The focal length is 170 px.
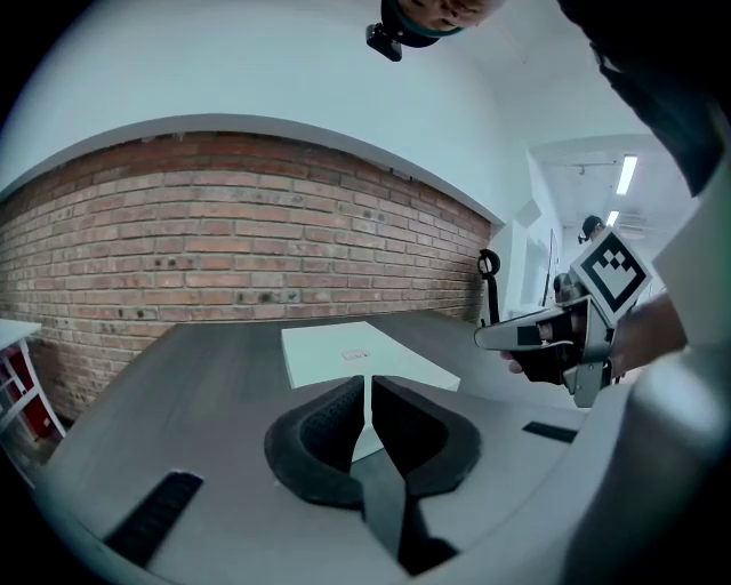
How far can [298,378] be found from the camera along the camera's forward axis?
0.746 feet

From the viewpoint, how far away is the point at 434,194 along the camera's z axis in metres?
0.86

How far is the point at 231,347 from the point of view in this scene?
1.218 feet

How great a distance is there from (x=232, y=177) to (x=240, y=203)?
0.10 meters

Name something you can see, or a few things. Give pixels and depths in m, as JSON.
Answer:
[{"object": "board", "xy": [342, 347], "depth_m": 0.336}]

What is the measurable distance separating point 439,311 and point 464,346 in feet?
1.78

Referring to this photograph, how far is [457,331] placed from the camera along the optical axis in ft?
2.08

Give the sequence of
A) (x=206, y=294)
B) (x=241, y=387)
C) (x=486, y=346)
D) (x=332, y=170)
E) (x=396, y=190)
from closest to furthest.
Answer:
(x=486, y=346), (x=241, y=387), (x=206, y=294), (x=332, y=170), (x=396, y=190)

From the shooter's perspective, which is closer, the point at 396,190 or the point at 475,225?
the point at 396,190

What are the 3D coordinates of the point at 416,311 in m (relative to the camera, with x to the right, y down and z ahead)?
(0.270, 0.109, 0.912)

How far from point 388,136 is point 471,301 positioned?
1192 mm

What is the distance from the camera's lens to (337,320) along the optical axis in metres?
0.67

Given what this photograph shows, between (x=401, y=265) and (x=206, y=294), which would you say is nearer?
(x=206, y=294)

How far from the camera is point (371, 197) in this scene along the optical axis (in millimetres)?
692

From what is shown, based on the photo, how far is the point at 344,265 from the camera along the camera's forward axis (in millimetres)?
690

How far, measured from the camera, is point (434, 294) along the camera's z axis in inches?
38.51

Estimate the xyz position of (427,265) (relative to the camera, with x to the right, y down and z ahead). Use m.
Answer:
(0.336, -0.142, 0.913)

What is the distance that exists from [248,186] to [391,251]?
2.079 feet
